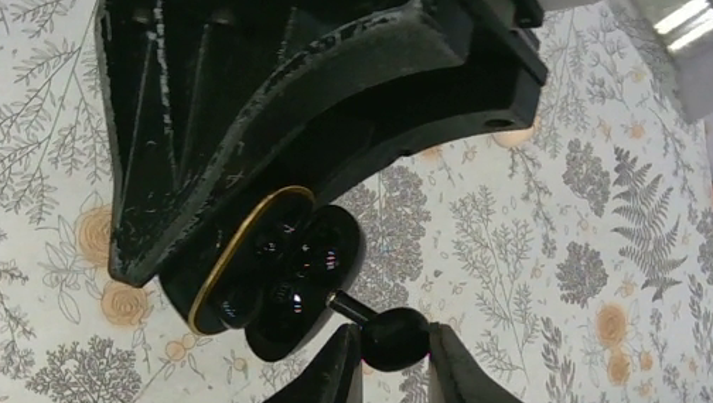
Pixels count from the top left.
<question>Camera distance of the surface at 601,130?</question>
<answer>0.572 meters</answer>
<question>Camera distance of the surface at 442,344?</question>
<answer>0.121 meters</answer>
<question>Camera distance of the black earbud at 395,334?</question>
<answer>0.144 meters</answer>
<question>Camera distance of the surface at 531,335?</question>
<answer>0.505 meters</answer>
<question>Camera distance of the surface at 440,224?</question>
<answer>0.482 meters</answer>
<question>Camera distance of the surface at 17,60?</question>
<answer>0.376 meters</answer>
